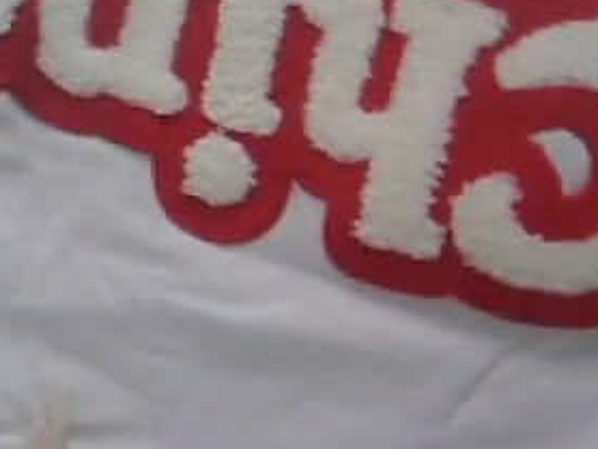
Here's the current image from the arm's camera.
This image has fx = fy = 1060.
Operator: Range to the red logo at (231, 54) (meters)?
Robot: I'd say 0.279 m.
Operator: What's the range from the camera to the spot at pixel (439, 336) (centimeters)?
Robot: It's about 27.8 cm away.
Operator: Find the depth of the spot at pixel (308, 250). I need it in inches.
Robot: About 11.1 in from the camera.
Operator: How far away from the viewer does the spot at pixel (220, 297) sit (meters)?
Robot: About 0.289 m.
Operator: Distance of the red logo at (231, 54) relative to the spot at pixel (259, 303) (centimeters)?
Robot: That's roughly 6.7 cm.
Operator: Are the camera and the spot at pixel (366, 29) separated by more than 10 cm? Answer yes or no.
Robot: Yes
